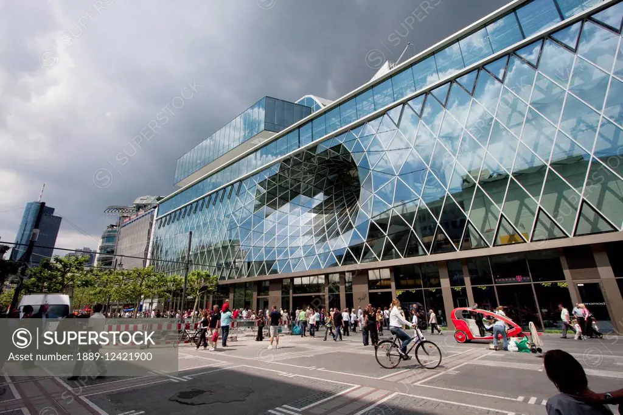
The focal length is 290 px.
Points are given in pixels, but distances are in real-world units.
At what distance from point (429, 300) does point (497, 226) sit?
24.1 feet

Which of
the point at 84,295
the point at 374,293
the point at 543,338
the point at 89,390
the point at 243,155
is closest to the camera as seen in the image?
the point at 89,390

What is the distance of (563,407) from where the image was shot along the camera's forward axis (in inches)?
94.5

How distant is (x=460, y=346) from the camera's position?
1334cm

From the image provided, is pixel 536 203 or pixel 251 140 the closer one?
pixel 536 203

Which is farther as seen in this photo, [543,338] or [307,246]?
[307,246]

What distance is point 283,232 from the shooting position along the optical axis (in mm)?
36094

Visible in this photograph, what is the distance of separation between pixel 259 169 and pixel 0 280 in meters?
41.0

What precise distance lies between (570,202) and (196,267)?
144 ft

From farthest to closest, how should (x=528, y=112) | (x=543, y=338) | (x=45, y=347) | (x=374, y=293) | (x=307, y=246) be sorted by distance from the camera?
(x=307, y=246), (x=374, y=293), (x=528, y=112), (x=543, y=338), (x=45, y=347)

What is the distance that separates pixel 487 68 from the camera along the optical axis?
71.1ft

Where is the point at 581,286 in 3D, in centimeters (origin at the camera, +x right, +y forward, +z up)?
(1561, 1697, -455)

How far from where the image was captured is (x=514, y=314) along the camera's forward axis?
18938 millimetres

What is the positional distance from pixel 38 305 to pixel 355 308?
2304 cm

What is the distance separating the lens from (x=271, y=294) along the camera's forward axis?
34.0m

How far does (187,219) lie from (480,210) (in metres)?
45.5

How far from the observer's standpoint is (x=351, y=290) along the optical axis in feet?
89.1

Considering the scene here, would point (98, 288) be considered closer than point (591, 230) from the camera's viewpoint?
No

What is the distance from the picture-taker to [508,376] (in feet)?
24.4

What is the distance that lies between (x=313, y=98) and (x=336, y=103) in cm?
1711

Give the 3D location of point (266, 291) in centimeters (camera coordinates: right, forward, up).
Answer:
(-530, 3481, -991)

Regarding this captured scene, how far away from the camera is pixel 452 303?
21250mm

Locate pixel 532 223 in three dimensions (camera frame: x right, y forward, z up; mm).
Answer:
(13757, 18281, -1003)
